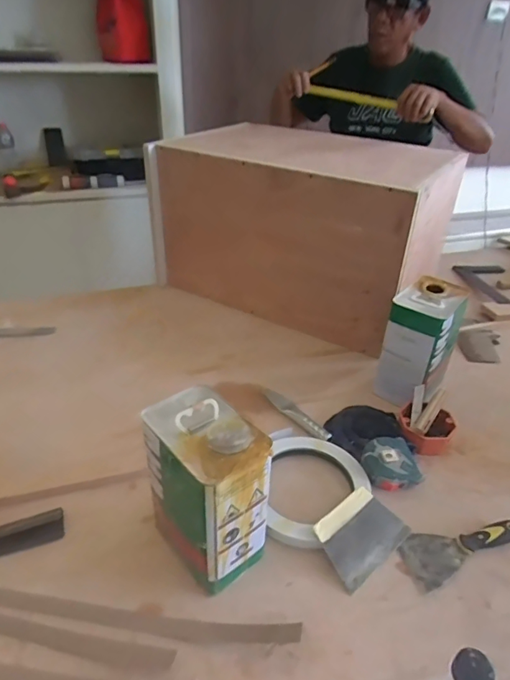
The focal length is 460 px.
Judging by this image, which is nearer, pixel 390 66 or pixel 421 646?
pixel 421 646

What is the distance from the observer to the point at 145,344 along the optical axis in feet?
3.55

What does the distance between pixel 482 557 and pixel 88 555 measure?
1.912ft

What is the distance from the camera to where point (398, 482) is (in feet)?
2.51

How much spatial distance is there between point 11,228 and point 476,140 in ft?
5.82

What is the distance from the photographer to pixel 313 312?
45.89 inches

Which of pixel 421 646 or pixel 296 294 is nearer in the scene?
pixel 421 646

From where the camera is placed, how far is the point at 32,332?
1168 millimetres

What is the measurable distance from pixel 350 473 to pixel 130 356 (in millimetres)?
558

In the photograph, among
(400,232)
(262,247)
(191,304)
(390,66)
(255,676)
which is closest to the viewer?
(255,676)

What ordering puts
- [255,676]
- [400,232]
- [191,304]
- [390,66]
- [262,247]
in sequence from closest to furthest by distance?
[255,676] → [400,232] → [262,247] → [191,304] → [390,66]

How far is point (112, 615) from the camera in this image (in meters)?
0.61

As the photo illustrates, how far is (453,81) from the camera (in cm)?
187.0

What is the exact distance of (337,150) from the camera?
4.265 feet

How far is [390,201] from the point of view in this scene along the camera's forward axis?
916 mm

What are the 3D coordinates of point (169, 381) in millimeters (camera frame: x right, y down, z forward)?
(-192, 93, 1036)

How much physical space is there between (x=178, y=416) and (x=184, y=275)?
805mm

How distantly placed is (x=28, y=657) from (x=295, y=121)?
171.1 cm

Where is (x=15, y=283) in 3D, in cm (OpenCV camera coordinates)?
(-95.9, -22.5, 184.3)

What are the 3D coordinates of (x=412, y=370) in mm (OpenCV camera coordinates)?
(310, 59, 906)

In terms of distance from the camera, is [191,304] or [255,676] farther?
[191,304]

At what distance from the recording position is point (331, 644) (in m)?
0.59

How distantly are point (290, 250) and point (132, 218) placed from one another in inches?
37.17
